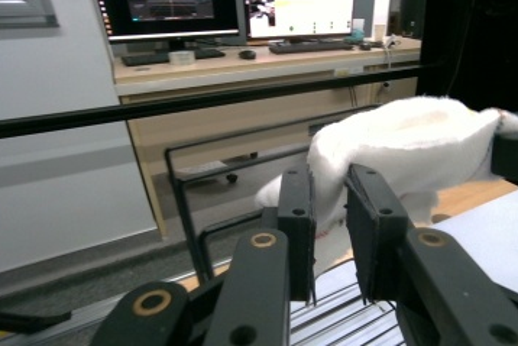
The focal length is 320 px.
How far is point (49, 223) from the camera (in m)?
1.193
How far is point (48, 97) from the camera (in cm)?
102.1
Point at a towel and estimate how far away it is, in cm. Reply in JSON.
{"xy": [421, 139], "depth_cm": 12.3}
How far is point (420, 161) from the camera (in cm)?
12.1
